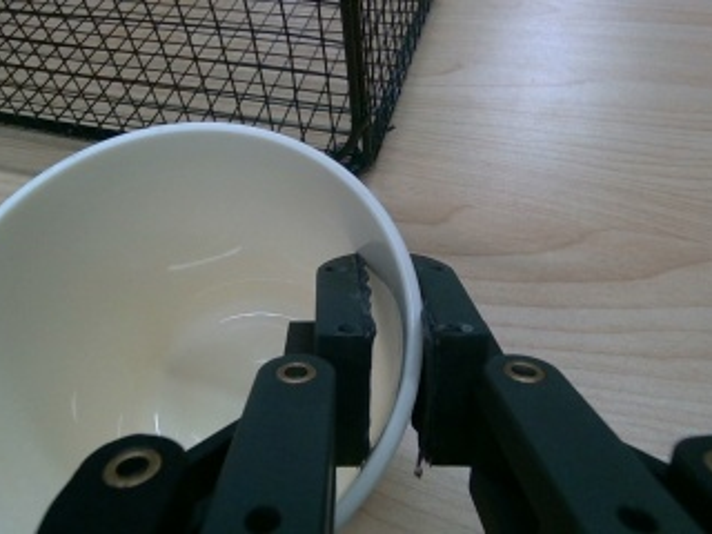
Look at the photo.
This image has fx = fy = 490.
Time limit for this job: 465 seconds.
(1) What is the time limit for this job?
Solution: 465 seconds
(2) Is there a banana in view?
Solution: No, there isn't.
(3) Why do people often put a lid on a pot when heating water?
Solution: A lid keeps heat and steam in, so the water boils sooner and uses less energy.
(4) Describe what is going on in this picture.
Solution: A dark two-fingered gripper has one finger inside and one outside the rim of a white, round container that looks empty. Behind it is part of a black wire mesh container. Everything is on a light surface with a wood-grain look.
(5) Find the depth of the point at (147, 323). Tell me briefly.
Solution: Roughly 155 millimeters.
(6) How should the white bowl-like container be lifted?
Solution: Grip its rim firmly but gently and raise it slowly, keeping it level.
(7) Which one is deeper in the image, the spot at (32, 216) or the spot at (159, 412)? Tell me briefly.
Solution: The spot at (159, 412) is deeper.
